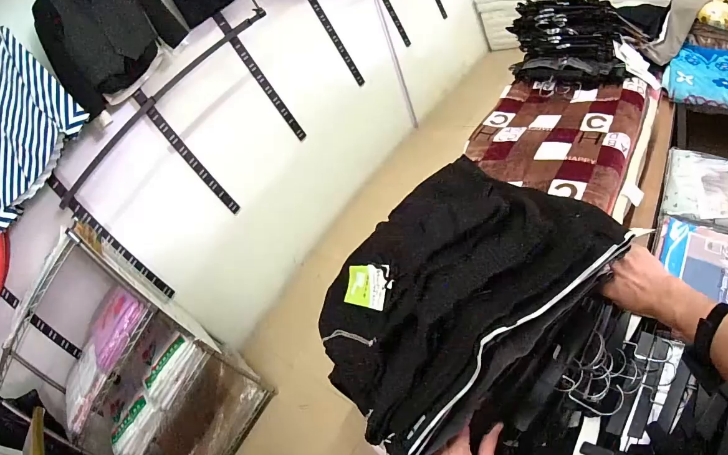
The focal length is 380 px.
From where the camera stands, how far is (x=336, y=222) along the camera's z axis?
231.6cm

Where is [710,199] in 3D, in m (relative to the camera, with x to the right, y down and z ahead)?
(0.821, -0.094, 0.640)

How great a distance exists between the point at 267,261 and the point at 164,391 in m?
0.922

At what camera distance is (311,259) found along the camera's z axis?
219.8 cm

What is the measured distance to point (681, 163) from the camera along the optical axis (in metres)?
0.752

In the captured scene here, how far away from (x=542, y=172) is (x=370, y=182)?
1.712 metres

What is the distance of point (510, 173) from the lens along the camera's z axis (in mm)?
873

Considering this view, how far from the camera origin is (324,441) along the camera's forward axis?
1.611 m

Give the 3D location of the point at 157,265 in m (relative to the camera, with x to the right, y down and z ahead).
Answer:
(-1.066, 0.162, 1.743)

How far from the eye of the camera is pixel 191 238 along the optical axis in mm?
1806

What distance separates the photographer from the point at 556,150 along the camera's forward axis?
0.837 metres

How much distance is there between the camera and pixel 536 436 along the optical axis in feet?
1.618

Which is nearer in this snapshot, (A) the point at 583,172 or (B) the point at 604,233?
(B) the point at 604,233

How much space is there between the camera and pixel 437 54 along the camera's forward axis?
269.4 cm

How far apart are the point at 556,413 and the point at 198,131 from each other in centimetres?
181.2

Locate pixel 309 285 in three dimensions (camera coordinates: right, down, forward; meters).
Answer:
(-0.307, 0.312, 2.095)

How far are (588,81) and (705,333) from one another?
960 mm

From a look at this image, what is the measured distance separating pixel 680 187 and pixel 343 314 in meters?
0.870

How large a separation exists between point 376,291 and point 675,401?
1.788ft

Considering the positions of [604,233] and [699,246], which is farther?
[699,246]
